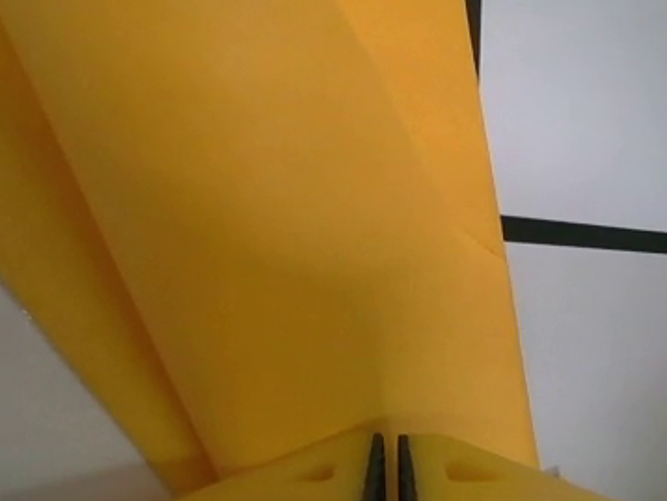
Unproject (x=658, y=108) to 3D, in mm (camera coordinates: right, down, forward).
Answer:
(60, -26, 131)

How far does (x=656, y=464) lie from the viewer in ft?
0.43

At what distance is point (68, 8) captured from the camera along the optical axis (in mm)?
73

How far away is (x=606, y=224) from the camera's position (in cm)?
12.3

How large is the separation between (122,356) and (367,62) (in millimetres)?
46

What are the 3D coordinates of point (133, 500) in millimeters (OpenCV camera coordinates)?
(-22, 27, 84)

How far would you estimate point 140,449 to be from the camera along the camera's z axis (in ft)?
0.28

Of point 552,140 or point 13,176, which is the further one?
point 552,140

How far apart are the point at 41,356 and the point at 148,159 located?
23 mm

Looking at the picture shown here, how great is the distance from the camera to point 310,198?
0.288 feet

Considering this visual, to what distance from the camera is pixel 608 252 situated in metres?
0.12

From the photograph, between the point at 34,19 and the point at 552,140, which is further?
the point at 552,140

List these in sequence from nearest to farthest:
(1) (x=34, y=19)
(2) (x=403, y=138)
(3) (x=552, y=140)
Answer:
(1) (x=34, y=19), (2) (x=403, y=138), (3) (x=552, y=140)

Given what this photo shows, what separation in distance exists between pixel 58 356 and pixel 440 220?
1.95 inches

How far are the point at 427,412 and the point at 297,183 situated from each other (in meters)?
0.04

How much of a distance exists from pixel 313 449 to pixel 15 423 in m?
0.03

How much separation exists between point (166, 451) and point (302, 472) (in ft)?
0.05

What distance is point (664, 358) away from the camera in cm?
13.1

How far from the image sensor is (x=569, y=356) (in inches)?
4.67

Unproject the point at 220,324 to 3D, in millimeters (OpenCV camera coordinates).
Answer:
(-12, 8, 84)

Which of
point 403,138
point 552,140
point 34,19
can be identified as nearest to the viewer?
point 34,19

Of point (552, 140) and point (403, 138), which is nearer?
point (403, 138)

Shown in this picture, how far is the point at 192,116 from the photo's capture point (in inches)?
3.15
